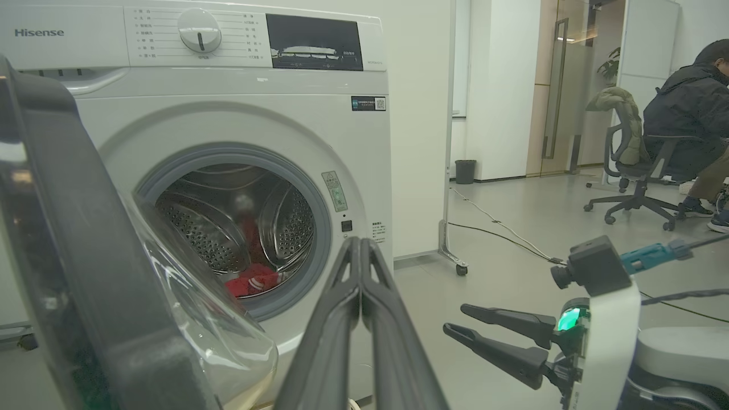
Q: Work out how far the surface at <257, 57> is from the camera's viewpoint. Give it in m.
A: It's roughly 0.353 m from the lens.
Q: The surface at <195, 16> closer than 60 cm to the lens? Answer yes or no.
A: Yes.
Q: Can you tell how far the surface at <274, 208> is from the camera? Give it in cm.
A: 77.1 cm.
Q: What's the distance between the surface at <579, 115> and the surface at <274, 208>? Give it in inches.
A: Roughly 147.4 in in a straight line.
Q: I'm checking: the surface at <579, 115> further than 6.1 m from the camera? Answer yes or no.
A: No.
